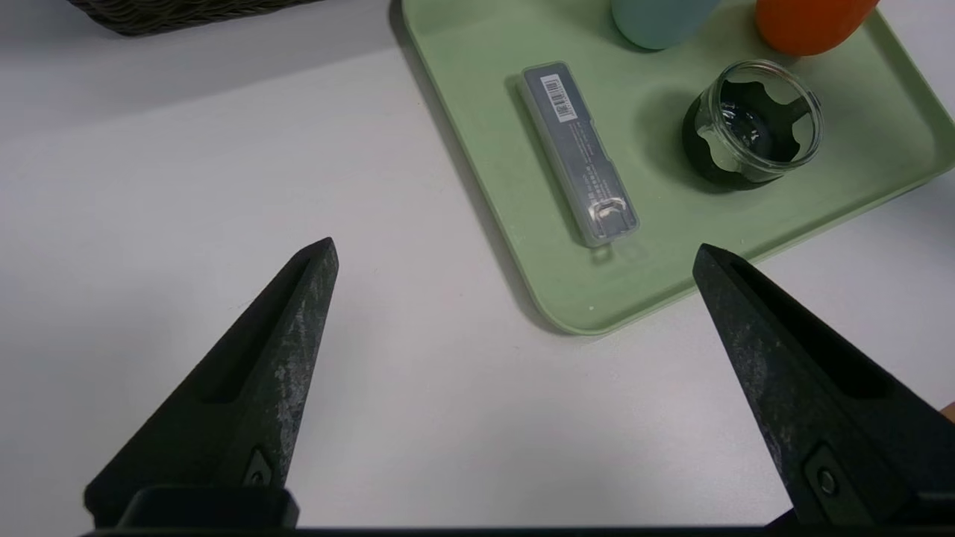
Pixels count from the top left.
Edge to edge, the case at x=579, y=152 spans 4 cm.
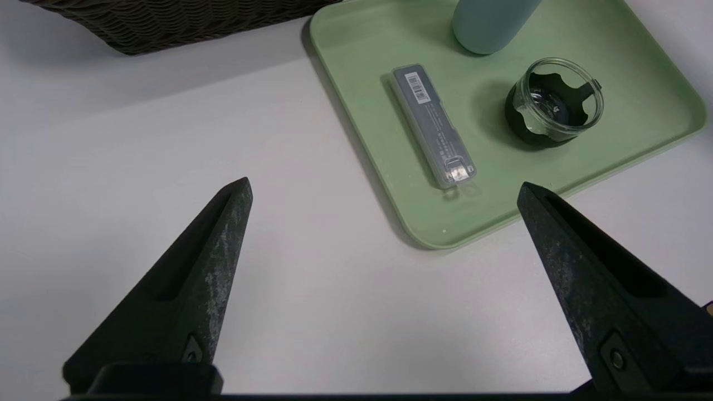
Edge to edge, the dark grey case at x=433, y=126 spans 4 cm.
